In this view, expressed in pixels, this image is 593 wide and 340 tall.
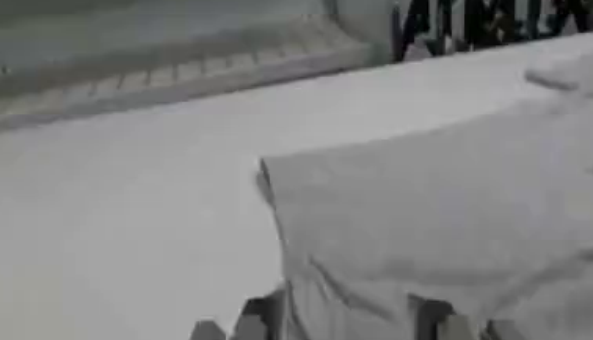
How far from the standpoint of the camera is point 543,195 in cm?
40.0

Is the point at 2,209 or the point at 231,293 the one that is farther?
the point at 2,209

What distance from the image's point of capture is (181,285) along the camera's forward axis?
1.195 feet

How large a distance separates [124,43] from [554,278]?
1278 millimetres

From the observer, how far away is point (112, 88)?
1.109m

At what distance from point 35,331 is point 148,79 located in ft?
2.807

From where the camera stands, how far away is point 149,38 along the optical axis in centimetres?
137.7

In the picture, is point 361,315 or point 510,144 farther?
point 510,144

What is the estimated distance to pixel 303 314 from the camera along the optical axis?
1.045 ft

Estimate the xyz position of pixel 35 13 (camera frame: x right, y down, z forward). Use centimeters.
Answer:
(-64.2, -38.5, 130.2)

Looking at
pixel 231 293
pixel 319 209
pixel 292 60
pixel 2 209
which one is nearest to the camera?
pixel 231 293

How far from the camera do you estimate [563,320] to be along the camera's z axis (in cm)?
28.4

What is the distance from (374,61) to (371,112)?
53.2cm

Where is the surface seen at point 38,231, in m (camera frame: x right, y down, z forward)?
(-0.229, 0.055, 0.465)

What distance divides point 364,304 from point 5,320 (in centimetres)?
24.5

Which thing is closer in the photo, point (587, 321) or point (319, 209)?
point (587, 321)

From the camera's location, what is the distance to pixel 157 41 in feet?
4.532

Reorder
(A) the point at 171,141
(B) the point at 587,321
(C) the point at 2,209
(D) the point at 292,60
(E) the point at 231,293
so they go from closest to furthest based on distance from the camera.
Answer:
(B) the point at 587,321 < (E) the point at 231,293 < (C) the point at 2,209 < (A) the point at 171,141 < (D) the point at 292,60

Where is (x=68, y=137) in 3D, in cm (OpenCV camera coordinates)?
(-29.5, -4.2, 68.0)

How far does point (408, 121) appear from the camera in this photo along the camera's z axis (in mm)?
567

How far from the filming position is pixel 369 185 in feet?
1.486

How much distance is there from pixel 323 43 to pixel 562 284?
3.143 ft

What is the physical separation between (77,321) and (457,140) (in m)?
0.371
